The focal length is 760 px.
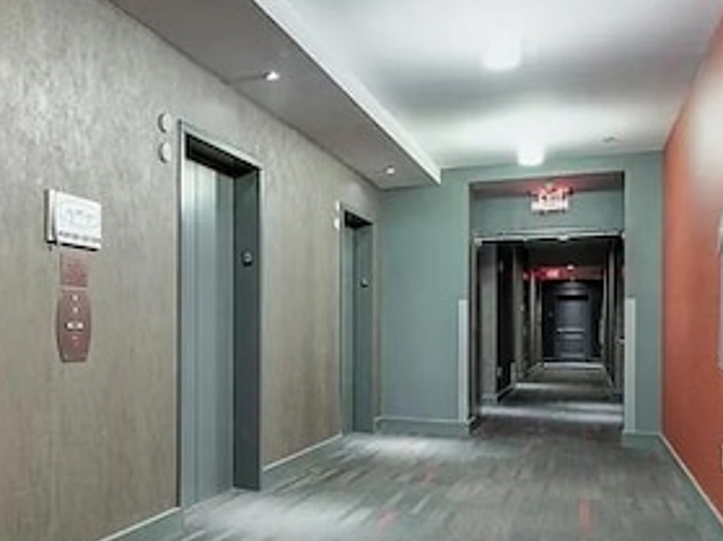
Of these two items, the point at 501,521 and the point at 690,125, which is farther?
the point at 690,125

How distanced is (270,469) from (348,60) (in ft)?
10.4

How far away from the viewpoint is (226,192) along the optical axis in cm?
597

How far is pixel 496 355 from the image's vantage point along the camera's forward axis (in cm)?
1408

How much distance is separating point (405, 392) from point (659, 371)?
8.83ft

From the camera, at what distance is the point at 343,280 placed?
857cm

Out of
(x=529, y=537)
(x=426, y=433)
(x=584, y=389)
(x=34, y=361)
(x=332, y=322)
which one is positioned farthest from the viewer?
(x=584, y=389)

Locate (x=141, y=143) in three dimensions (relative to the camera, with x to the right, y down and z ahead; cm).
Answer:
(-128, -73, 430)

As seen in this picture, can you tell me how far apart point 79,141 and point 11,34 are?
0.62 meters

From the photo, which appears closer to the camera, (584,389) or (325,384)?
(325,384)

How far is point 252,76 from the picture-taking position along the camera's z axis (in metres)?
5.35

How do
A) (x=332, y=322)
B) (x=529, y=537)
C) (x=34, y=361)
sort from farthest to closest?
1. (x=332, y=322)
2. (x=529, y=537)
3. (x=34, y=361)

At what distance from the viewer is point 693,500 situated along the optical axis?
19.0 feet

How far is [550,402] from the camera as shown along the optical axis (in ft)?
43.9

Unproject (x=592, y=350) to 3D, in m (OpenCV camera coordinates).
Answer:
(7.79, 2.91, 28.76)

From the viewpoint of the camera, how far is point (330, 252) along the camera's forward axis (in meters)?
7.70

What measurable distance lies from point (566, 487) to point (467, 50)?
346 centimetres

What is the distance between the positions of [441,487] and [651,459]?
2.74 metres

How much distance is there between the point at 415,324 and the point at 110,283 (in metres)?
5.97

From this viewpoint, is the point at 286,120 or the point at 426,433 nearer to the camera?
the point at 286,120

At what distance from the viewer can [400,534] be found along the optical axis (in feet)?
15.5

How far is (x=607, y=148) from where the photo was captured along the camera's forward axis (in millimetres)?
9052

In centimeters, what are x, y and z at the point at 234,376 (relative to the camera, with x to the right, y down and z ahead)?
(-102, 84, 592)
